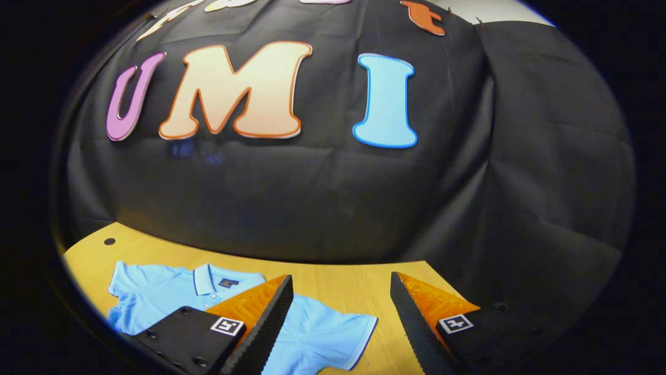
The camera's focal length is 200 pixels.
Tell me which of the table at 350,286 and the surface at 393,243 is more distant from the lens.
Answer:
It's the surface at 393,243.
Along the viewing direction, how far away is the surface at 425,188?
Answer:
Depth: 49.1 centimetres.
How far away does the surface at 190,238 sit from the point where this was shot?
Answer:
Looks like 40.0 centimetres.
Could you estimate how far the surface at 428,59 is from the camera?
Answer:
Depth: 44.7 centimetres.
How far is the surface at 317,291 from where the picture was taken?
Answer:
The depth is 34.9 centimetres.
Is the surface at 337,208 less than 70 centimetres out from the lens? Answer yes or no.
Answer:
yes
